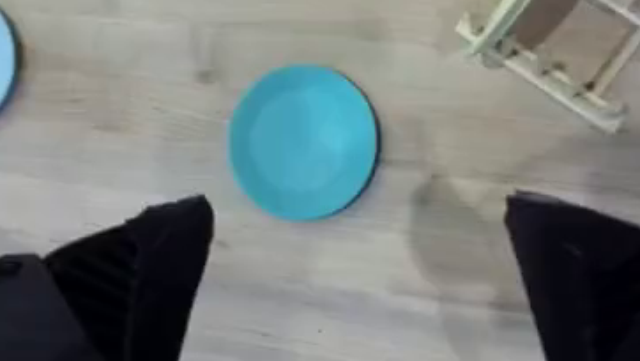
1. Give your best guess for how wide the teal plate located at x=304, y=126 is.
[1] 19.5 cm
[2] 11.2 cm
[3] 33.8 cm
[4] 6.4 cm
[2]
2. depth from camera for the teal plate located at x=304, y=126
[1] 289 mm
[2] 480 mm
[2]
